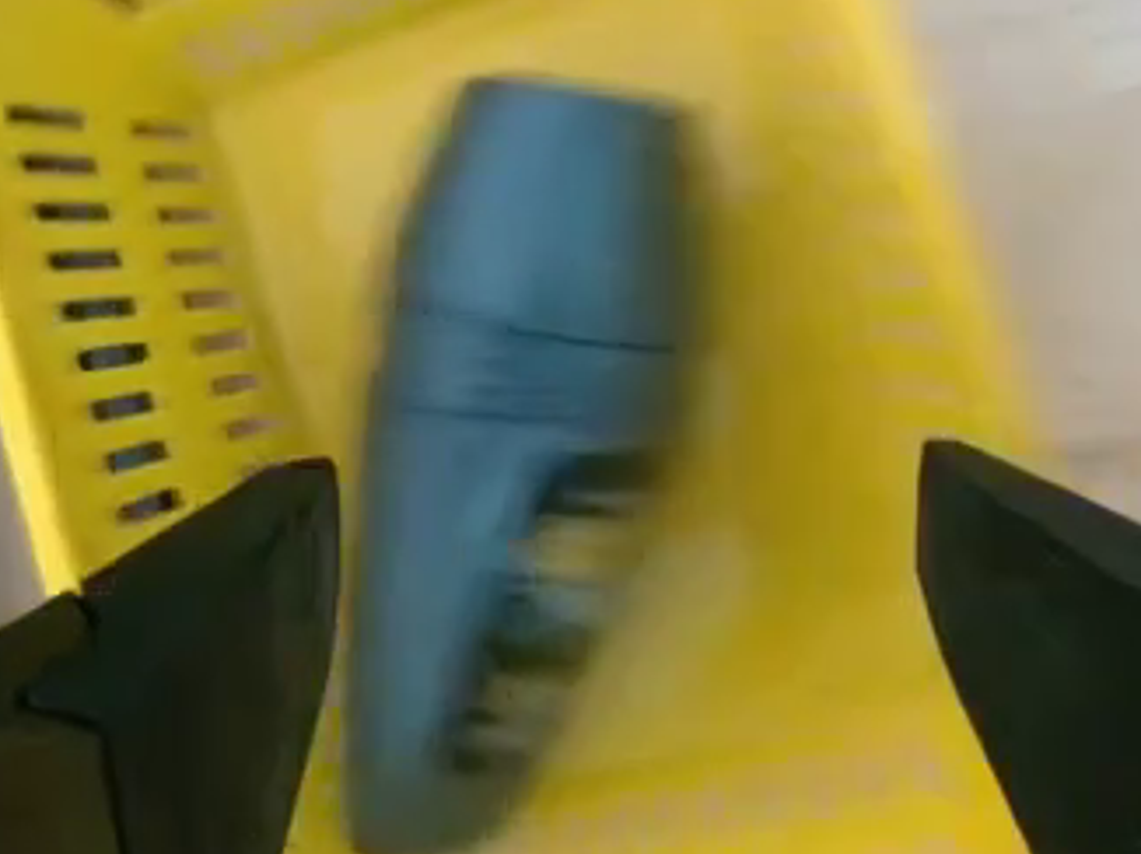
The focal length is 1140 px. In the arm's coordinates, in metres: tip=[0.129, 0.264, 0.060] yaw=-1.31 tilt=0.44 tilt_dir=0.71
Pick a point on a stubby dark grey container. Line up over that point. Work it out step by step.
Stubby dark grey container: at (526, 379)
Going straight down, the gripper lands at: (653, 449)
Error right in the image ≈ -0.015 m
Error up in the image ≈ 0.009 m
Image right, in the arm's axes = (cos(yaw), sin(yaw)) = (cos(-1.31), sin(-1.31)) = (0.258, -0.966)
Image up, in the arm's axes = (-sin(yaw), cos(yaw)) = (0.966, 0.258)
Move = error right × image right + error up × image up = -0.015 × (0.258, -0.966) + 0.009 × (0.966, 0.258) = (0.005, 0.017) m
New position = tip + move = (0.129, 0.264) + (0.005, 0.017) = (0.134, 0.281) m
Distance to move = √(0.005² + 0.017²) = 0.018 m
Lined up already (within 0.02 m)? 0.018 < 0.02, so yes
